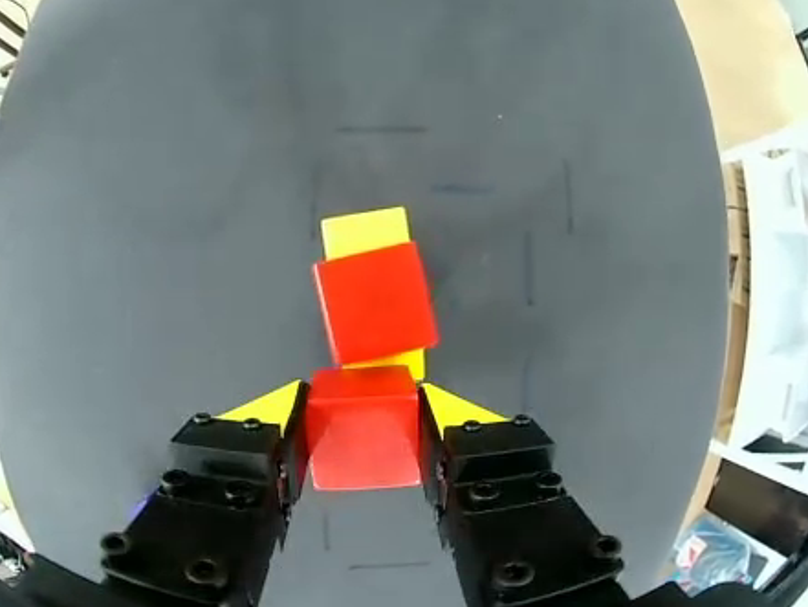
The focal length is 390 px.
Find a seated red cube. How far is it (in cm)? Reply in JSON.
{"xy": [371, 301], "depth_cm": 10.6}
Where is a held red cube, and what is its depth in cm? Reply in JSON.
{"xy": [363, 441], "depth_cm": 9.4}
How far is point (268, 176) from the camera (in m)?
0.23
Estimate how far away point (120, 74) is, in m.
0.23
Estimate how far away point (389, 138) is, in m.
0.23
